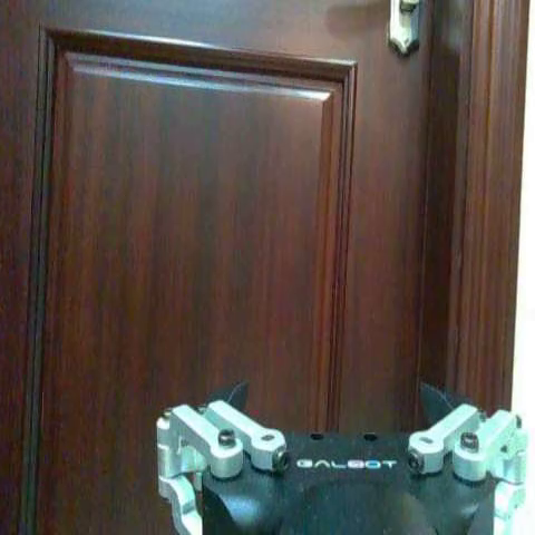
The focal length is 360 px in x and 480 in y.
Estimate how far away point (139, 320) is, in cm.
51.4
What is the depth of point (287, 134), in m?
0.534
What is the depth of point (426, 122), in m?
0.548
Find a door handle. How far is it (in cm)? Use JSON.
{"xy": [402, 30], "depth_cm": 53.8}
